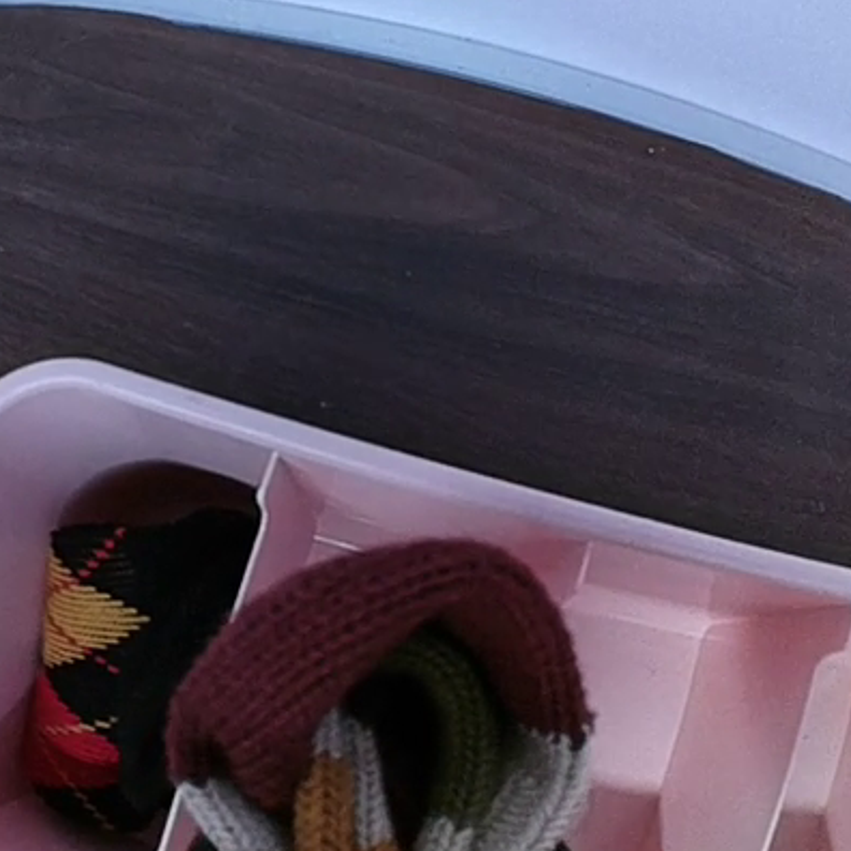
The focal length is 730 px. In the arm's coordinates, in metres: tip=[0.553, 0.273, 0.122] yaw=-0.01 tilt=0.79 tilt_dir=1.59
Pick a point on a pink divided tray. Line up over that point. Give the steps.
Pink divided tray: pixel (729, 669)
Going straight down, the gripper lands at: (377, 752)
Offset right in the image ≈ 0.093 m
Offset up in the image ≈ 0.001 m
Image right, in the arm's axes = (cos(yaw), sin(yaw)) = (cos(-0.01), sin(-0.01)) = (1.000, -0.010)
Image up, in the arm's axes = (-sin(yaw), cos(yaw)) = (0.010, 1.000)
Move = offset right * image right + offset up * image up = 0.093 * (1.000, -0.010) + 0.001 * (0.010, 1.000) = (0.093, 0.000) m
Goal = tip + move = (0.553, 0.273) + (0.093, 0.000) = (0.646, 0.273) m
Distance to move = sqrt(0.093^2 + 0.000^2) = 0.093 m
Lined up before moving (within 0.02 m)? 0.093 >= 0.02, so no
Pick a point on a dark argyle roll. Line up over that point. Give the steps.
Dark argyle roll: pixel (142, 594)
Going straight down, the gripper lands at: (377, 752)
Offset right in the image ≈ -0.055 m
Offset up in the image ≈ 0.025 m
Image right, in the arm's axes = (cos(yaw), sin(yaw)) = (cos(-0.01), sin(-0.01)) = (1.000, -0.010)
Image up, in the arm's axes = (-sin(yaw), cos(yaw)) = (0.010, 1.000)
Move = offset right * image right + offset up * image up = -0.055 * (1.000, -0.010) + 0.025 * (0.010, 1.000) = (-0.055, 0.026) m
Goal = tip + move = (0.553, 0.273) + (-0.055, 0.026) = (0.498, 0.299) m
Distance to move = sqrt((-0.055)^2 + 0.026^2) = 0.061 m
Lined up before moving (within 0.02 m)? 0.061 >= 0.02, so no
